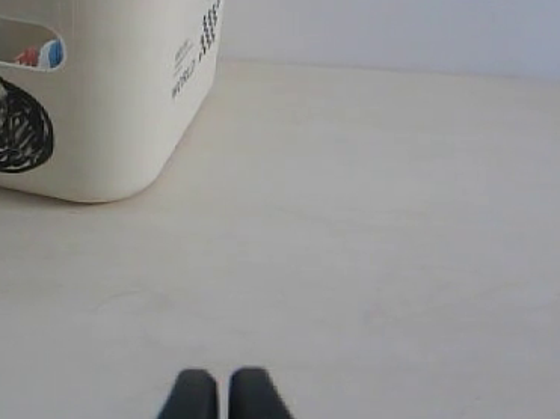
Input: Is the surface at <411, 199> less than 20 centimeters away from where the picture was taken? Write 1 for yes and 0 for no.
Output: 0
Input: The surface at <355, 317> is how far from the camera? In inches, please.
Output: 15.8
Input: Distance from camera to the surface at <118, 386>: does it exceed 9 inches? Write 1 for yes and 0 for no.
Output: 1
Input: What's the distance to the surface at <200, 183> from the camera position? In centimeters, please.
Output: 49.2
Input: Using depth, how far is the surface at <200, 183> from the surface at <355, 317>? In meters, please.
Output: 0.151
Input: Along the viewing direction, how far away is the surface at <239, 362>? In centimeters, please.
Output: 36.3
